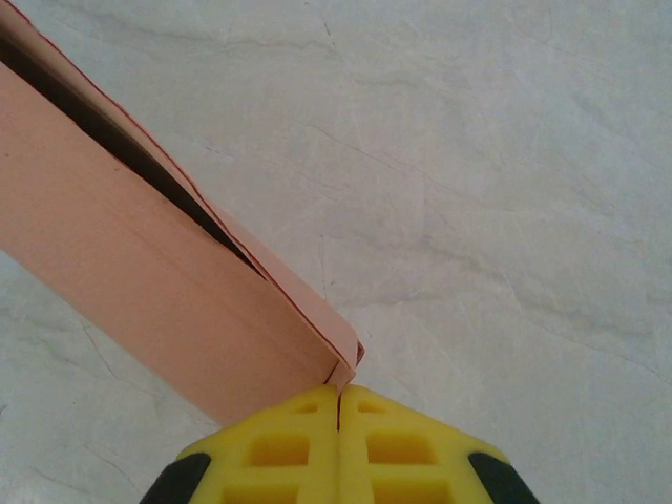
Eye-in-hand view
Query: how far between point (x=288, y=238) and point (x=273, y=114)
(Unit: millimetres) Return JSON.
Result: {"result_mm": 79}
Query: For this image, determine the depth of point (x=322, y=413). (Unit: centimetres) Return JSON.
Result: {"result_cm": 8}
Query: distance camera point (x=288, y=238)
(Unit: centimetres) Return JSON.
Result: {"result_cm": 23}
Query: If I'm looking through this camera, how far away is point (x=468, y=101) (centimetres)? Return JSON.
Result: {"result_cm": 27}
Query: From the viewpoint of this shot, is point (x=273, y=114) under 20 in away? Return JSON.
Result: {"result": true}
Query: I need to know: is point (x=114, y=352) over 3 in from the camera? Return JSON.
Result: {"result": true}
